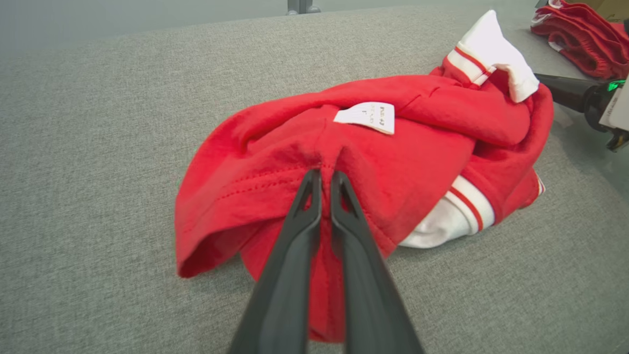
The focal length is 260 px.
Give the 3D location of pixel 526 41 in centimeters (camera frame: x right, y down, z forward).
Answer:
(28.8, -18.4, 33.1)

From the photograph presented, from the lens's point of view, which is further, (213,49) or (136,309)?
(213,49)

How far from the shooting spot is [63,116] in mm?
195

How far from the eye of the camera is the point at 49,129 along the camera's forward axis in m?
0.187

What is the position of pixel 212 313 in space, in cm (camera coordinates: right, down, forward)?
(-5.3, 7.1, 13.8)

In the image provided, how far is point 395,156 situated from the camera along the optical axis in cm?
13.8

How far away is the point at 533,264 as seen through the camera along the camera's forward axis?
17.0 centimetres

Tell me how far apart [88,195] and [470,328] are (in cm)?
24.4

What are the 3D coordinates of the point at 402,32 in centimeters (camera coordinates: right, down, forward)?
(10.8, -17.7, 30.7)

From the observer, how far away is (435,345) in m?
0.143

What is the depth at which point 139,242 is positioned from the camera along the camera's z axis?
0.494 ft

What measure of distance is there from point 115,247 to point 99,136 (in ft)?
0.298

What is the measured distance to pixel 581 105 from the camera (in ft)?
0.707

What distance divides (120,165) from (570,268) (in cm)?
31.6

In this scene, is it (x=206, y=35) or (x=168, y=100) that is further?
(x=206, y=35)

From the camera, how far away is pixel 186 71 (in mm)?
233

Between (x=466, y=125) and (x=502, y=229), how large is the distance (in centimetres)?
8.1

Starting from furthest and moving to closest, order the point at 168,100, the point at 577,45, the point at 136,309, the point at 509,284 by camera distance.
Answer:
1. the point at 577,45
2. the point at 168,100
3. the point at 509,284
4. the point at 136,309

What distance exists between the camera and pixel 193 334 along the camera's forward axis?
0.435ft

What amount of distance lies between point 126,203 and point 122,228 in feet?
0.052

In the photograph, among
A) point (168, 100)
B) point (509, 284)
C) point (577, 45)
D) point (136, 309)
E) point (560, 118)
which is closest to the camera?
point (136, 309)

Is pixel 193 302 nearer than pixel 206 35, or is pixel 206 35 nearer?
pixel 193 302
